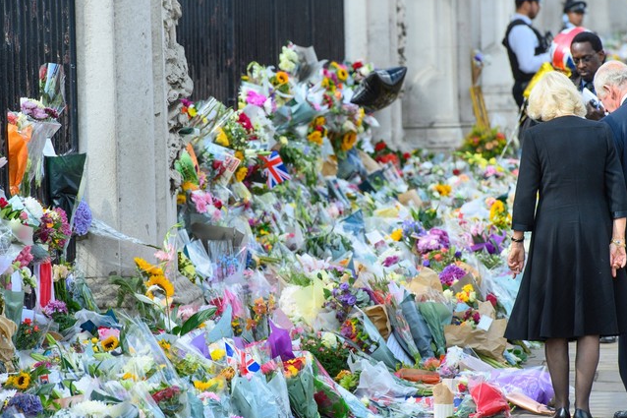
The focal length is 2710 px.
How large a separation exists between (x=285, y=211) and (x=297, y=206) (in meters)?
0.82

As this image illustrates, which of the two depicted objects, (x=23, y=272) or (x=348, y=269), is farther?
(x=348, y=269)

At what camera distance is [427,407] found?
12.7 metres

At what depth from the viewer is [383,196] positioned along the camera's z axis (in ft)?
70.7

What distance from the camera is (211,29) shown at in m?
18.3

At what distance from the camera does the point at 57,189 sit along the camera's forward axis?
38.3 ft

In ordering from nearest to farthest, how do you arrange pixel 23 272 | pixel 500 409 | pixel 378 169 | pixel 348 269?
pixel 23 272 → pixel 500 409 → pixel 348 269 → pixel 378 169

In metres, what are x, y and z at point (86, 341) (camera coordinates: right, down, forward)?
(-0.91, 0.54, 10.94)

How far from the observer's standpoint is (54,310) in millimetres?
11163

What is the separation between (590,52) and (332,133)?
5826 millimetres

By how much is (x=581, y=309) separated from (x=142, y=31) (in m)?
2.64

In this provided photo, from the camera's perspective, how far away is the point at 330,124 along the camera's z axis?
20.5m

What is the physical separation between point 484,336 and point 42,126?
3.79 meters

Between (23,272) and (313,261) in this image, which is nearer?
(23,272)

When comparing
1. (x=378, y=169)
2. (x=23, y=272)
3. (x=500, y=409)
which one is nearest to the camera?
(x=23, y=272)

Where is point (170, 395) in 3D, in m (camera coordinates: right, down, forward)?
(-0.53, 0.69, 10.00)

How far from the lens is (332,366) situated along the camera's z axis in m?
13.0

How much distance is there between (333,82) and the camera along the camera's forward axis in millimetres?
20517

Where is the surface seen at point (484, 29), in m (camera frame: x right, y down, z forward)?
(2.05, -2.16, 32.46)

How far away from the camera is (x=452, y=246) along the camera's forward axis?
683 inches

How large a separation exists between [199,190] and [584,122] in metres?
3.54

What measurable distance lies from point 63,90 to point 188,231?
3101 mm

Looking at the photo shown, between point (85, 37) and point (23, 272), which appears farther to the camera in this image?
point (85, 37)
